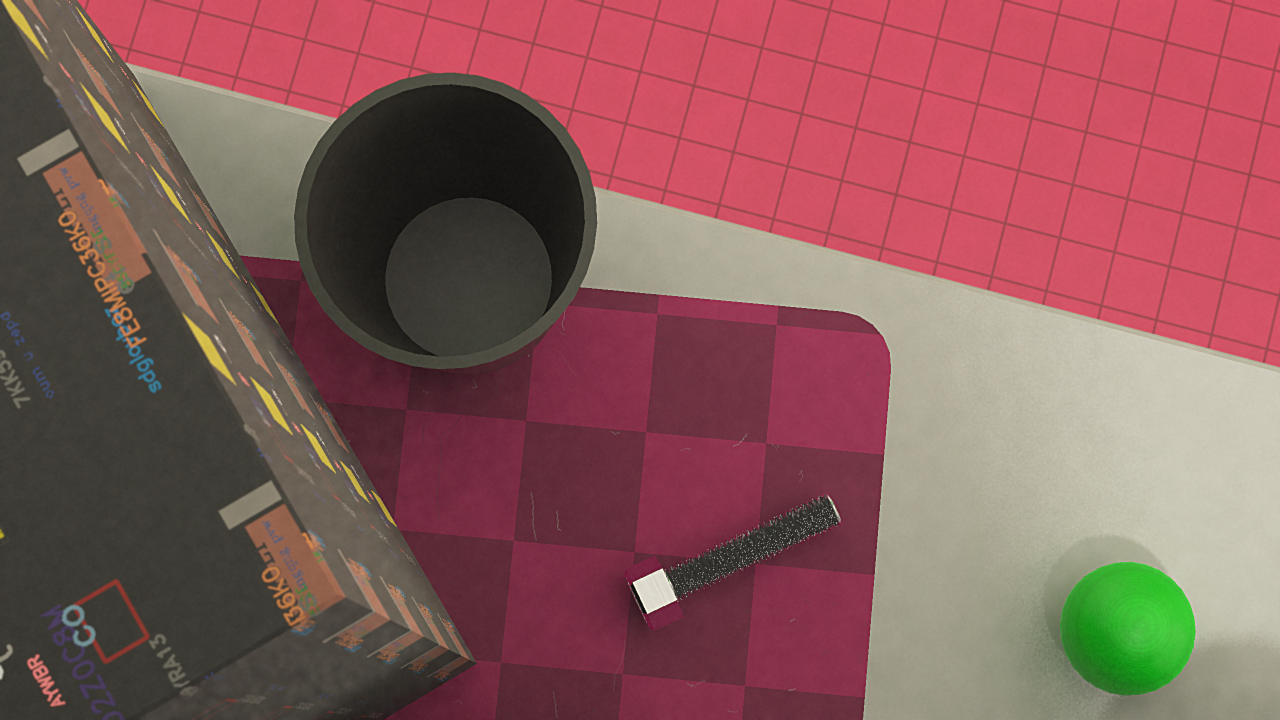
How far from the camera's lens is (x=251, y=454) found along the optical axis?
369 millimetres

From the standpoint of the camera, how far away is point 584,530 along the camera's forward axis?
65.3 centimetres

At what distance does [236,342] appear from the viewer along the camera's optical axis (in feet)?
1.492

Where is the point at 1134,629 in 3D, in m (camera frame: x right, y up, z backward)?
(0.125, -0.068, -0.614)

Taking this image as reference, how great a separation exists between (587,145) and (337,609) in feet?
4.087

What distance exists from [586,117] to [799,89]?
0.143 m

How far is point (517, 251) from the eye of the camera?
66.1 centimetres

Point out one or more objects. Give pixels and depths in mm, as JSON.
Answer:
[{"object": "bolt", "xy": [735, 555], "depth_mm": 639}, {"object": "cup", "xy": [446, 222], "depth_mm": 662}]

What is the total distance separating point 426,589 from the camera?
612 millimetres

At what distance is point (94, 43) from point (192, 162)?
10.3 centimetres

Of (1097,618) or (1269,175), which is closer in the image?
(1097,618)

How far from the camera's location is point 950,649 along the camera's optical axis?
64.7cm

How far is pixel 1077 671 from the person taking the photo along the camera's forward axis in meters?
0.630

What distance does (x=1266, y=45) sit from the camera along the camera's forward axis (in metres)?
1.617

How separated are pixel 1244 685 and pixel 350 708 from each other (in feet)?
0.804

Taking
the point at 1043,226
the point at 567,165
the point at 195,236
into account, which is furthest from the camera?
the point at 1043,226

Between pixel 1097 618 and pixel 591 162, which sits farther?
pixel 591 162

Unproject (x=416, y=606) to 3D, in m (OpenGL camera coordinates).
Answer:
(-0.049, -0.054, -0.529)
